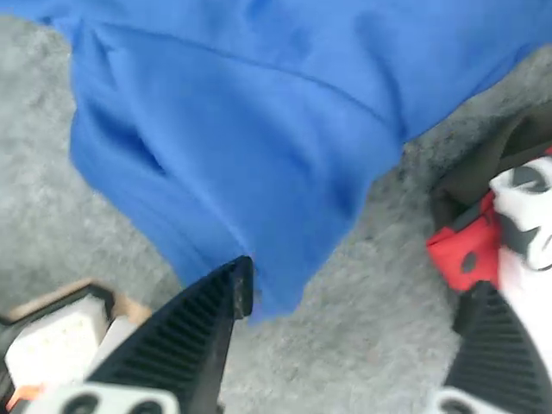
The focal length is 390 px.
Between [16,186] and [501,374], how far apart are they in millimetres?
215

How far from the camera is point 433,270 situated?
0.724 ft

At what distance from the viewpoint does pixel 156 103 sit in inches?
6.74

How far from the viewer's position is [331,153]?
0.18 meters

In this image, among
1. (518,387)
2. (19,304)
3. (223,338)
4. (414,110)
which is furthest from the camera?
(19,304)

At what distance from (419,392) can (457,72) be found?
202mm

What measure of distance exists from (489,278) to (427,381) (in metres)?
0.11

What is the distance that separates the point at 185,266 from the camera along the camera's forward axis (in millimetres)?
207

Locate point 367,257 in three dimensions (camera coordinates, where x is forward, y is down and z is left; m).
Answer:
(0.215, 0.028, -0.046)

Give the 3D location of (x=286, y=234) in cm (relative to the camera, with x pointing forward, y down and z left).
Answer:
(19.3, 1.3, -0.1)

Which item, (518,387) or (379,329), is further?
(379,329)

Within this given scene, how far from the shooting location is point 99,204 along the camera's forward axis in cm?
19.8

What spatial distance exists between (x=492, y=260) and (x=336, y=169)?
0.270 feet

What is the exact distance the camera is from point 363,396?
0.849ft

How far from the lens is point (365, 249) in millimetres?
213

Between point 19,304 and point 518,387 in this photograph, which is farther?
point 19,304

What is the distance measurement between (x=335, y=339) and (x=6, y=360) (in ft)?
0.62

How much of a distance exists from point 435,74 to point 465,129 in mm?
33

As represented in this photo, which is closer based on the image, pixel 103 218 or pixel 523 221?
pixel 523 221

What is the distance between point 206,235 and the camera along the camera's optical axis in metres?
0.20

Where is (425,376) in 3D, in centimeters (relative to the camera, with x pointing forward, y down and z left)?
(25.3, 11.0, -9.2)

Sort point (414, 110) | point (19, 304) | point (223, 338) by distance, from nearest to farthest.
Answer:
point (223, 338)
point (414, 110)
point (19, 304)

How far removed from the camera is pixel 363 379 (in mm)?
253
